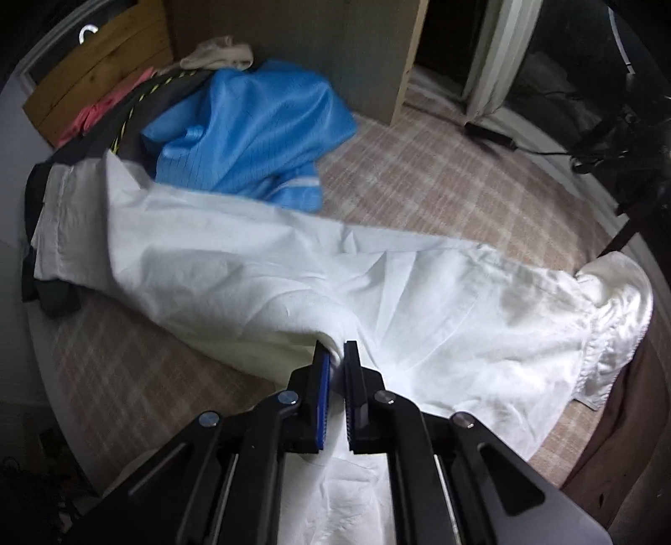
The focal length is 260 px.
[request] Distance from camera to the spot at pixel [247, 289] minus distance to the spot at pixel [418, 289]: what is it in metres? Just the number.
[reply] -0.037
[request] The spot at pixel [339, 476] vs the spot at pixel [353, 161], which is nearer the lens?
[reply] spot at pixel [339, 476]
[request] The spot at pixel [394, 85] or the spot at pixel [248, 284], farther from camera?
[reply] spot at pixel [394, 85]
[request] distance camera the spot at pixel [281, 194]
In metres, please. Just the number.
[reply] 0.203
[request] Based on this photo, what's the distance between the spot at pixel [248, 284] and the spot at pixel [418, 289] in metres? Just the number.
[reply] 0.109
